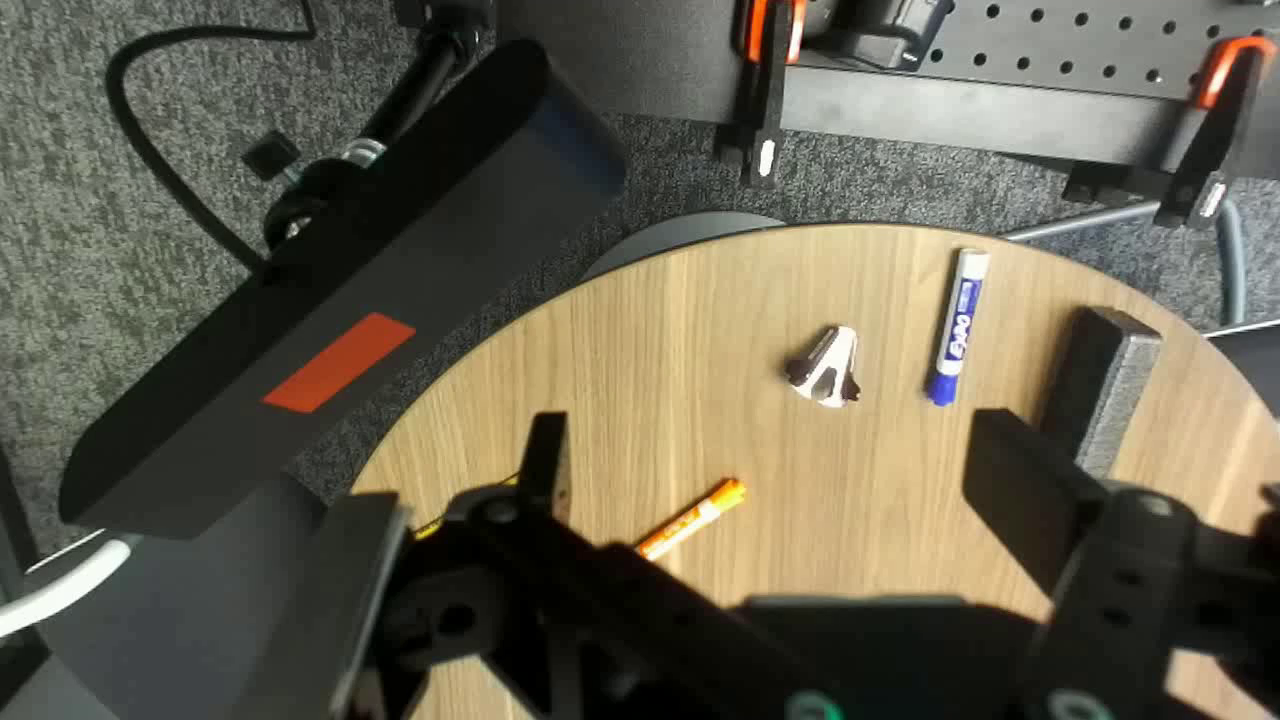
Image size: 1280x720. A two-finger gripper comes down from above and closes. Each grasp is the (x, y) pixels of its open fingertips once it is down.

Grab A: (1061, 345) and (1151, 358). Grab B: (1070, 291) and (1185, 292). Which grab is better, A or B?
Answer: A

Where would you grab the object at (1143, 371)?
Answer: [[1054, 344], [1165, 343]]

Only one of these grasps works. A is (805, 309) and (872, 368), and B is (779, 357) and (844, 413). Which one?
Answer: B

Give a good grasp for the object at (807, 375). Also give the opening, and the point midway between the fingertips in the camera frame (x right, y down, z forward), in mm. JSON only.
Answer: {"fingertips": [[791, 341], [857, 407]], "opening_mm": 79, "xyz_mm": [137, 9, 553]}

